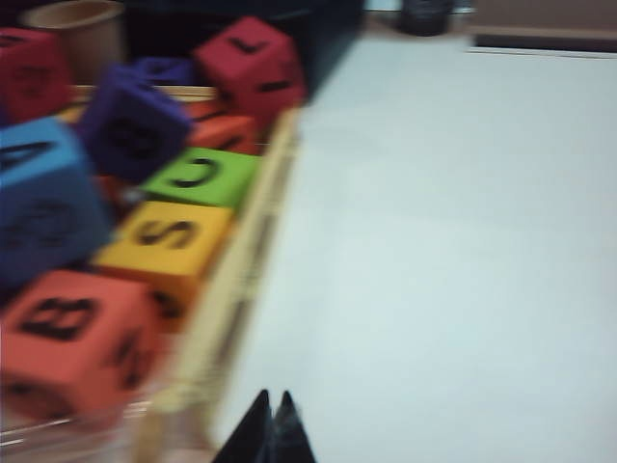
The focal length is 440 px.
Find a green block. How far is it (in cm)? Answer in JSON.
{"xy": [204, 176], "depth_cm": 26.1}
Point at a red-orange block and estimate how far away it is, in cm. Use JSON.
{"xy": [82, 344], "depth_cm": 17.5}
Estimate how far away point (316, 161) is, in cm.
36.7
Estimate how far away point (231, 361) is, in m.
0.220
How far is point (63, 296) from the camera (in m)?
0.195
